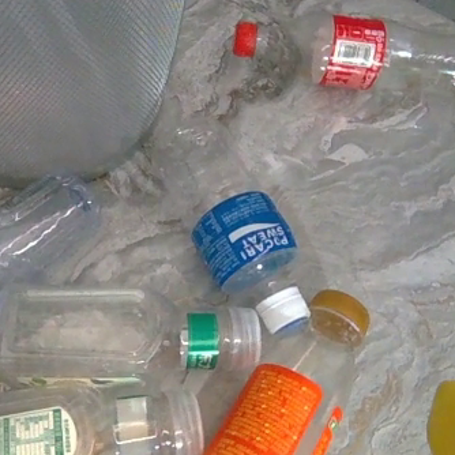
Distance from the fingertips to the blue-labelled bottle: 26.1 centimetres.
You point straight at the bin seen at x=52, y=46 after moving 6.0 centimetres left and 2.6 centimetres up.
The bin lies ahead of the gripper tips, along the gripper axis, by 23.7 centimetres.
